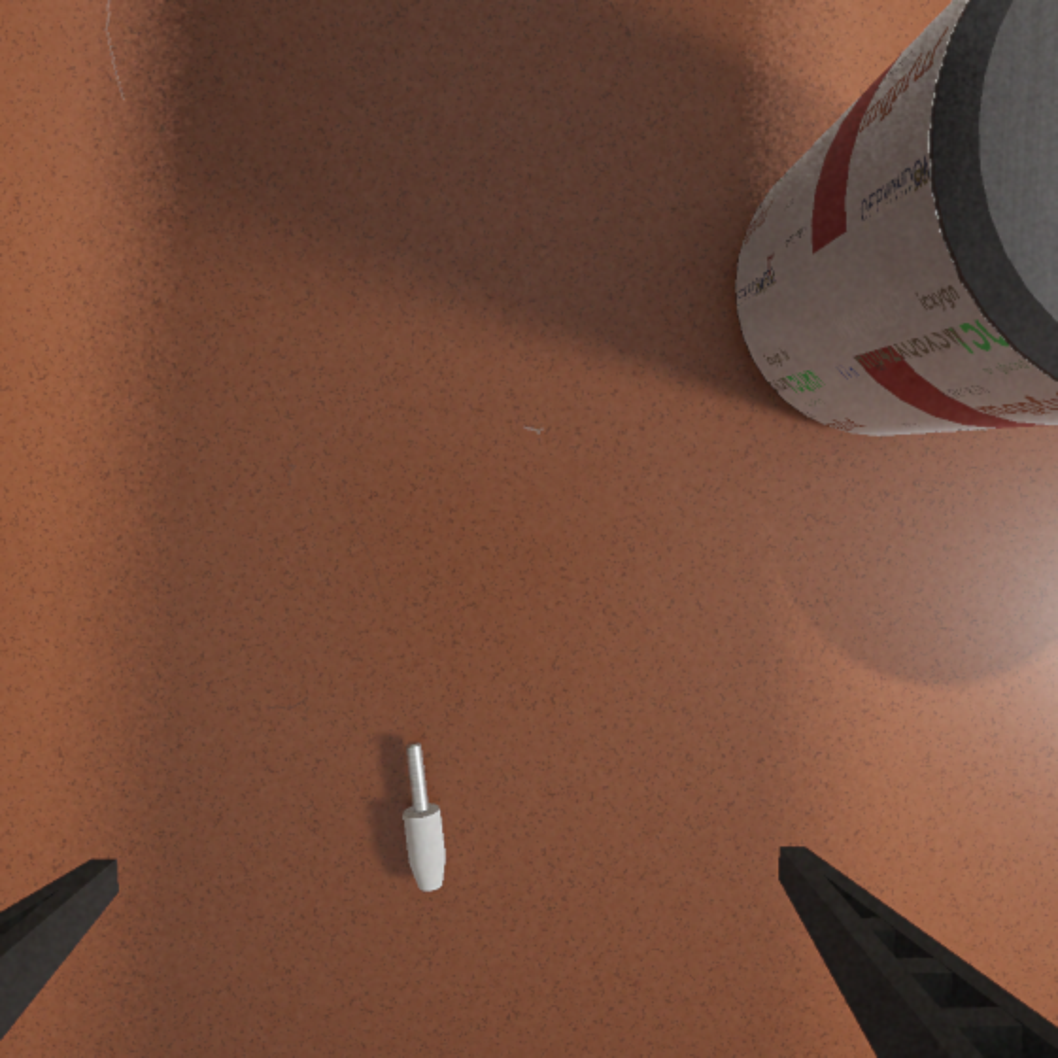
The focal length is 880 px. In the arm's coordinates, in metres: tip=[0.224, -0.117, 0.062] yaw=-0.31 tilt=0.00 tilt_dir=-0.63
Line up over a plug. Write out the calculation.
Plug: pixel (424, 826)
Where the gripper would land: (476, 691)
Gap right in the picture ≈ -0.013 m
Gap up in the picture ≈ -0.032 m
Picture right, in the arm's axes = (cos(yaw), sin(yaw)) = (cos(-0.31), sin(-0.31)) = (0.952, -0.305)
Picture up, in the arm's axes = (-sin(yaw), cos(yaw)) = (0.305, 0.952)
Move = gap right * picture right + gap up * picture up = -0.013 * (0.952, -0.305) + (-0.032) * (0.305, 0.952) = (-0.022, -0.026) m
Target = tip + move = (0.224, -0.117) + (-0.022, -0.026) = (0.202, -0.143) m
Length of the move = sqrt((-0.022)^2 + (-0.026)^2) = 0.034 m
Lined up before the move (within 0.02 m)? 0.034 >= 0.02, so no
